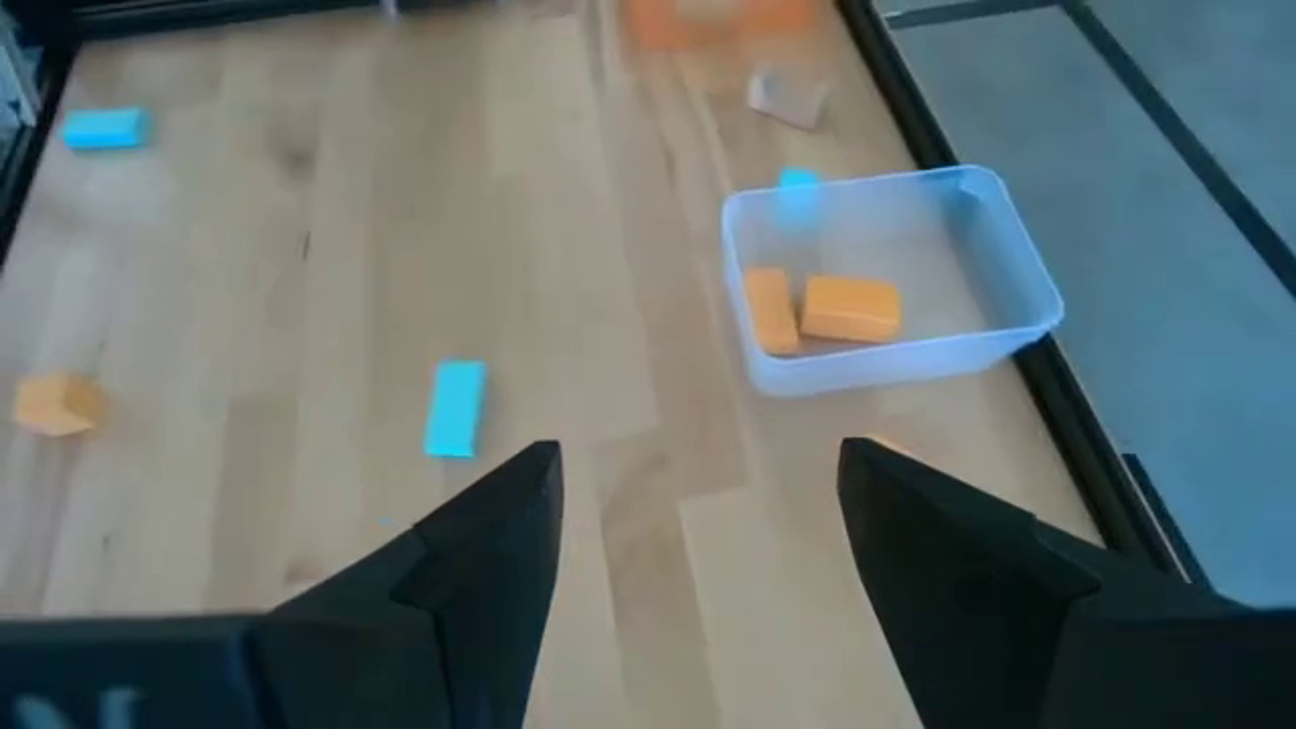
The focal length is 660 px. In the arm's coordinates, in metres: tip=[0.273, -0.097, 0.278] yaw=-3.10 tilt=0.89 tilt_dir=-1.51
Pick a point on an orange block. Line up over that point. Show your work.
Orange block: at (853, 304)
Where the gripper would land: (683, 666)
Gap right in the picture: about 0.118 m
Gap up in the picture: about 0.215 m
Picture right, in the arm's axes = (cos(yaw), sin(yaw)) = (cos(-3.10), sin(-3.10)) = (-0.999, -0.042)
Picture up, in the arm's axes = (-sin(yaw), cos(yaw)) = (0.042, -0.999)
Move = gap right * picture right + gap up * picture up = 0.118 * (-0.999, -0.042) + 0.215 * (0.042, -0.999) = (-0.109, -0.220) m
Goal = tip + move = (0.273, -0.097) + (-0.109, -0.220) = (0.164, -0.317) m
Distance to move = sqrt((-0.109)^2 + (-0.220)^2) = 0.246 m
Already lined up (within 0.02 m)? 0.246 >= 0.02, so no
